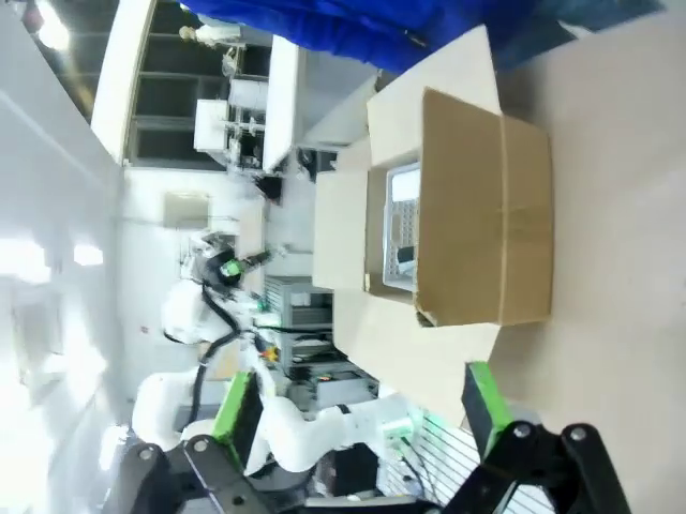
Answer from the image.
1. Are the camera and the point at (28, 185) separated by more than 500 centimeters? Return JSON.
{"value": false}
